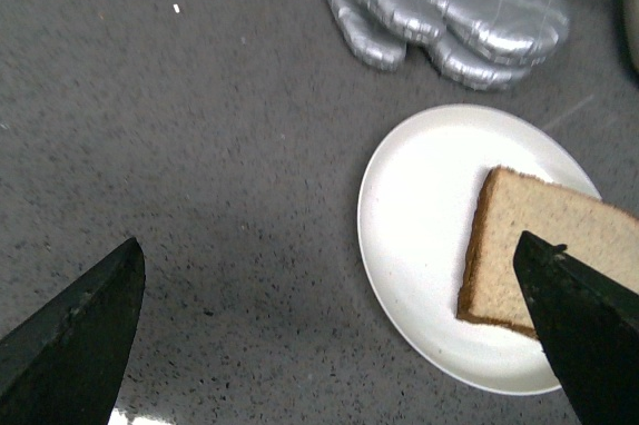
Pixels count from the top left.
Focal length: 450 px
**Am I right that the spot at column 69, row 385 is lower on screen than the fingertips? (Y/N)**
Y.

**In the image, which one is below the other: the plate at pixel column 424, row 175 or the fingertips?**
In the image, the fingertips are below the plate at pixel column 424, row 175.

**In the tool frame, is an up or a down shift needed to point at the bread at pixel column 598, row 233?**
Move the gripper down.

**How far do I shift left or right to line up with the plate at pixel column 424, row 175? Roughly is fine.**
My estimate is 9 centimeters right.

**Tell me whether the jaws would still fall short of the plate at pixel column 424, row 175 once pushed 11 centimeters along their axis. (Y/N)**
Y

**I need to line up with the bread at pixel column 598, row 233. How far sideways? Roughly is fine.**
Estimate: 21 centimeters right.

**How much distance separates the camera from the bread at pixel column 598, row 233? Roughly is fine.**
Somewhere near 30 centimeters.

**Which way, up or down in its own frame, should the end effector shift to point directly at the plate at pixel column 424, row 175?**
It's down.

